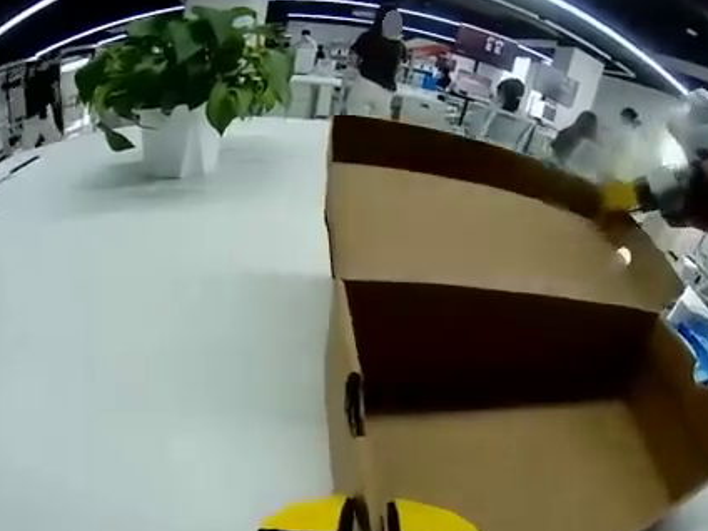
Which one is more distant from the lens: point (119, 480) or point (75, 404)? Point (75, 404).
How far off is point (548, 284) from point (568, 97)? 3683mm.
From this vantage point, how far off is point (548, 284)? 217mm.
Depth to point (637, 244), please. 277mm.
